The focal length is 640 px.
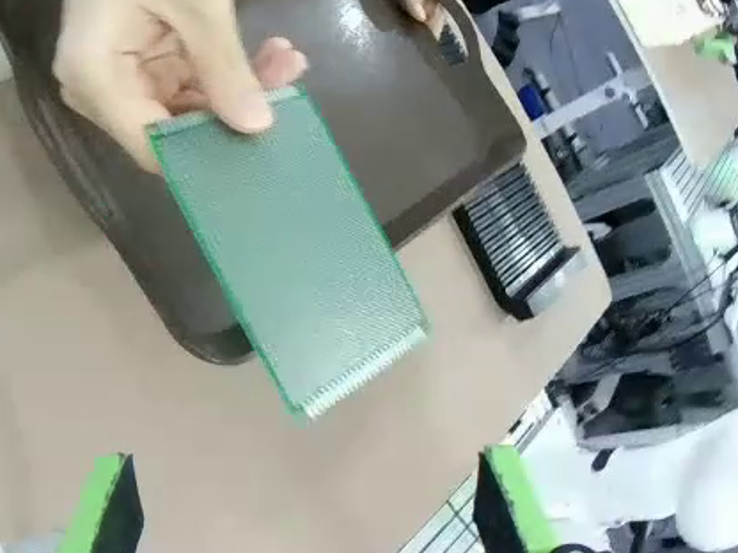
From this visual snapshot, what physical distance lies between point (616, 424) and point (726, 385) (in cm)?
56.3

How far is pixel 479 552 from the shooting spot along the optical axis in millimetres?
895

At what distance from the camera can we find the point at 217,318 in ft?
1.183

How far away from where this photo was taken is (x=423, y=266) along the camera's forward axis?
0.760 metres

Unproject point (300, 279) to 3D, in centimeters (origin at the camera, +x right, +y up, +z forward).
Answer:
(-2.6, -0.1, 24.3)

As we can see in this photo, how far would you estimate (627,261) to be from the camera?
7.695ft

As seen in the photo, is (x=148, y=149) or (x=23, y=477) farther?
(x=23, y=477)

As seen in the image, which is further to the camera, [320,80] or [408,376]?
[408,376]

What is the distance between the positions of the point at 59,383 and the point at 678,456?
2.555 feet

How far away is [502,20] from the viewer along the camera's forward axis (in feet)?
8.942

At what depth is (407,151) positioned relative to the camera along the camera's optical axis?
50.7 centimetres

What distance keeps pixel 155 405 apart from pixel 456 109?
14.56 inches

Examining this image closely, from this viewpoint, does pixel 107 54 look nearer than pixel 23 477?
Yes

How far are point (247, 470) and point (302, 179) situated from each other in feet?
1.249

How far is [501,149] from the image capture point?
1.844ft

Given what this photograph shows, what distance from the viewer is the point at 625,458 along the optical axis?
868mm

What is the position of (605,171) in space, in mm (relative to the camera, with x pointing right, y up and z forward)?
(890, 388, 2270)

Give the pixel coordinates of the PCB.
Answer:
(293, 254)
